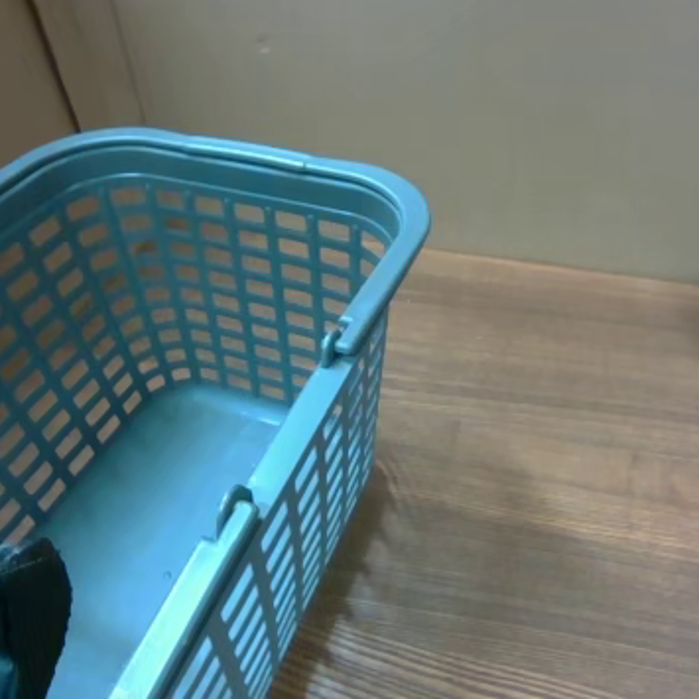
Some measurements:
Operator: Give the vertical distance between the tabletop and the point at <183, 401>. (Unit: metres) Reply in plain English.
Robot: The point at <183, 401> is 0.031 m above the tabletop.
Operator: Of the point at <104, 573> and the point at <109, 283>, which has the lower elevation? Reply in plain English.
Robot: Of the point at <104, 573> and the point at <109, 283>, the point at <104, 573> is lower.
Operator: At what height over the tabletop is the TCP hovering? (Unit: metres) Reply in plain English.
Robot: To bring its tips level with the tabletop, the hand must descend 0.406 m.
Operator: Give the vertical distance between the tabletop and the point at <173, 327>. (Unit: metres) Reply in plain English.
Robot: Measured up from the tabletop, the point at <173, 327> is at 0.103 m.
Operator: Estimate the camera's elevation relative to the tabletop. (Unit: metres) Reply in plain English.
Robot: The lens's height over the tabletop is 0.496 m.
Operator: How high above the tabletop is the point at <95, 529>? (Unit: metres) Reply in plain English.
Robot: Measured up from the tabletop, the point at <95, 529> is at 0.035 m.
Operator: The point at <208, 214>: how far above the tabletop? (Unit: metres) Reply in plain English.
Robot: Measured up from the tabletop, the point at <208, 214> is at 0.229 m.
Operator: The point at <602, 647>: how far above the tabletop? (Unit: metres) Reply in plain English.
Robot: The point at <602, 647> is 0.000 m above the tabletop.
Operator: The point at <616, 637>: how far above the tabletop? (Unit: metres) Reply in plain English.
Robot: The point at <616, 637> is 0.000 m above the tabletop.
